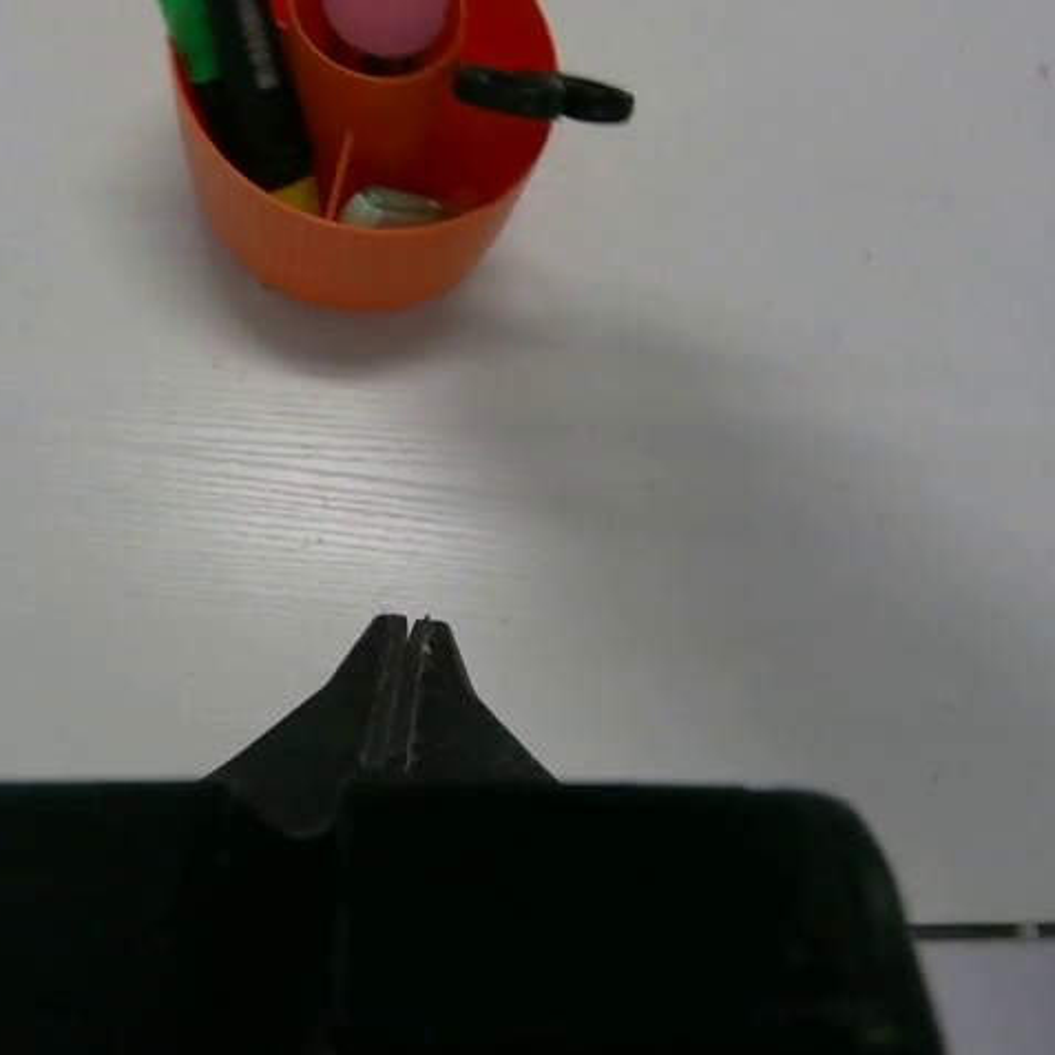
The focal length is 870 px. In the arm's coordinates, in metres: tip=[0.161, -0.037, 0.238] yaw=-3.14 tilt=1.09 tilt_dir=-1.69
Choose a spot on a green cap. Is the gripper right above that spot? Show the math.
Green cap: pixel (197, 49)
Where the gripper would land: (316, 681)
Error right in the picture ≈ -0.056 m
Error up in the picture ≈ 0.218 m
Picture right, in the arm's axes = (cos(yaw), sin(yaw)) = (cos(-3.14), sin(-3.14)) = (-1.000, -0.002)
Picture up, in the arm's axes = (-sin(yaw), cos(yaw)) = (0.002, -1.000)
Move = error right × picture right + error up × picture up = -0.056 × (-1.000, -0.002) + 0.218 × (0.002, -1.000) = (0.056, -0.218) m
New position = tip + move = (0.161, -0.037) + (0.056, -0.218) = (0.217, -0.255) m
Distance to move = √(0.056² + (-0.218)²) = 0.225 m
Lined up (within 0.02 m)? 0.225 ≥ 0.02, so no
